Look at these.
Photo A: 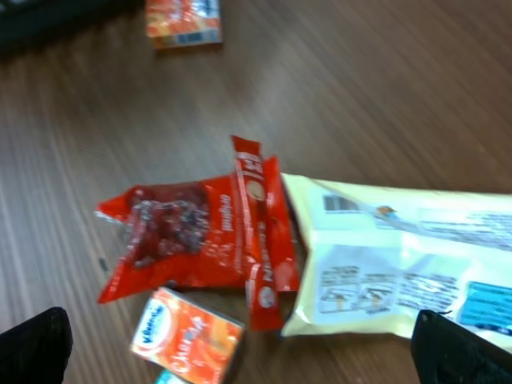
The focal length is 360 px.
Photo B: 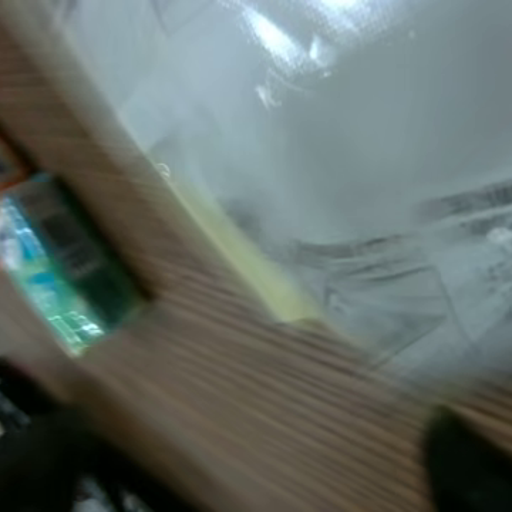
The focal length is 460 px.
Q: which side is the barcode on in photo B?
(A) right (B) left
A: (B) left
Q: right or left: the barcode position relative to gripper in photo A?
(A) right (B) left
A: (A) right
